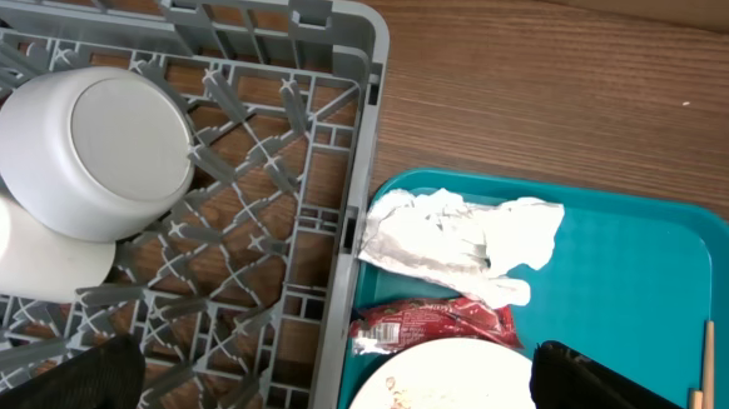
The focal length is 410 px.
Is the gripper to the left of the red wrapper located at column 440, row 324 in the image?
Yes
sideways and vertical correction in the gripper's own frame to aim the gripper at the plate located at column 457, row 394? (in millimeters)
right: 92, down: 193
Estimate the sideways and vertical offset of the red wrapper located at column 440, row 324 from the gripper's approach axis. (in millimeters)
right: 78, down: 144
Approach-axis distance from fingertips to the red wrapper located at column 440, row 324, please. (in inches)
6.9
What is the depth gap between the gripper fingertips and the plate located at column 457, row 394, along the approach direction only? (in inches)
5.9
